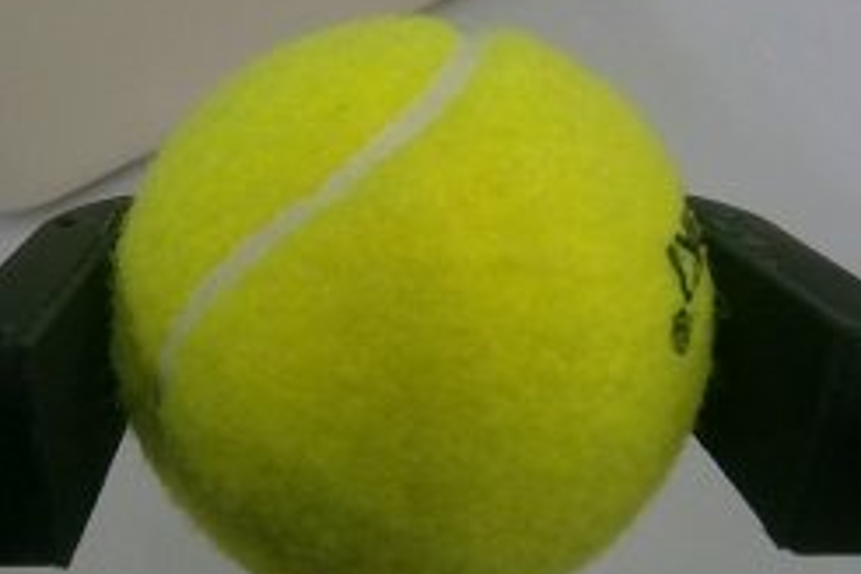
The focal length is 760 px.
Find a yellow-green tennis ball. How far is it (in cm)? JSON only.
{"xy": [411, 278], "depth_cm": 7.0}
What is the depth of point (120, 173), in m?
0.227
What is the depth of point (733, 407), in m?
0.087
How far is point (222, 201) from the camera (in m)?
0.075
